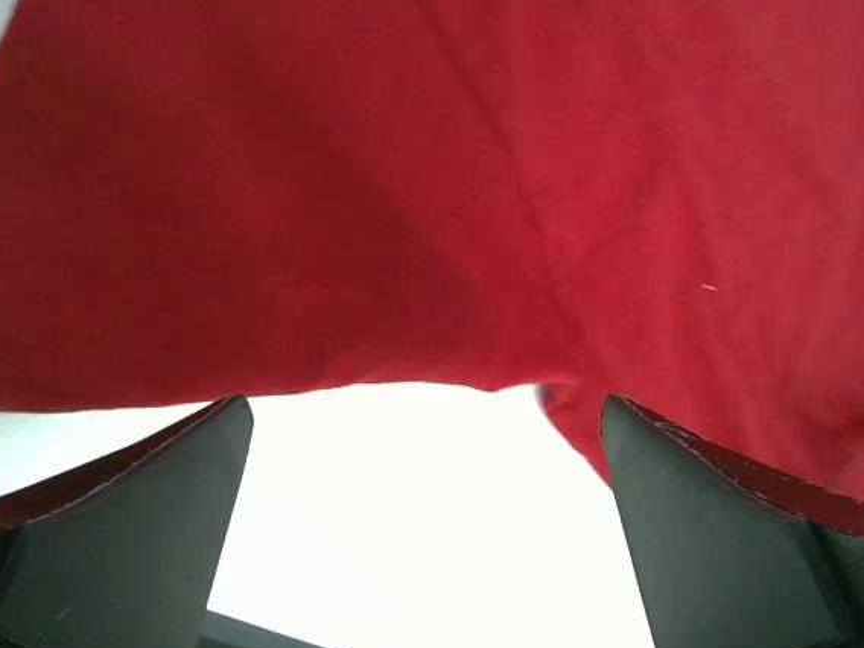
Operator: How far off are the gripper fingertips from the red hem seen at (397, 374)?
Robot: It measures 3.7 cm.
